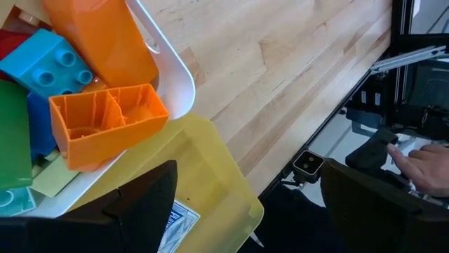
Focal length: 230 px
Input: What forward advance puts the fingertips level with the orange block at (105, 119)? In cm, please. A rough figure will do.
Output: 5 cm
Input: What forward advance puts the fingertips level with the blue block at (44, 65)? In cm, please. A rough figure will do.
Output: 3 cm
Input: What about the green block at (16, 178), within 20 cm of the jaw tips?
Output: yes
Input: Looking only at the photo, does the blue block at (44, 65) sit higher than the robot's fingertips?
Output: yes
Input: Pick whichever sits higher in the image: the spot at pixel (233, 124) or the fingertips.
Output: the spot at pixel (233, 124)
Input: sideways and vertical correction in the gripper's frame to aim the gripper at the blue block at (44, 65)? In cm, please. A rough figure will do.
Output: 11 cm left, then 5 cm up
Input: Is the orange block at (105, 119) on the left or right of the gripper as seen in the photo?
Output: left
